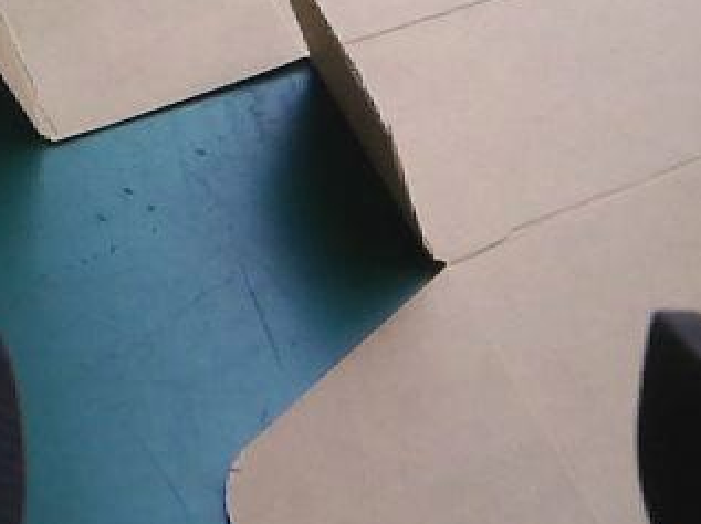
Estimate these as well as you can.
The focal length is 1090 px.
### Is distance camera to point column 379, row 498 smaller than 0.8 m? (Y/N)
Y

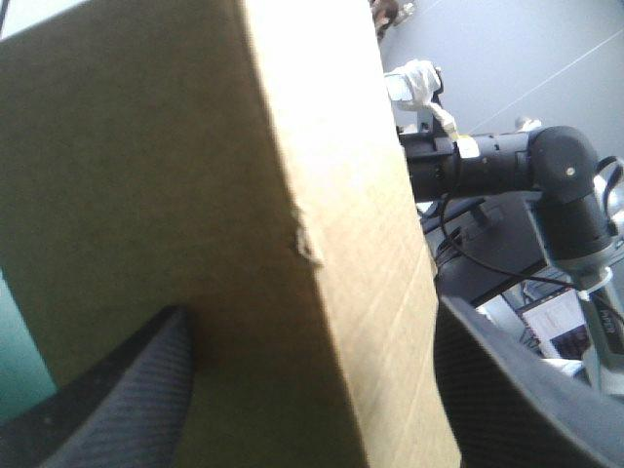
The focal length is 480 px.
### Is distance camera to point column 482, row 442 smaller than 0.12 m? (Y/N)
Y

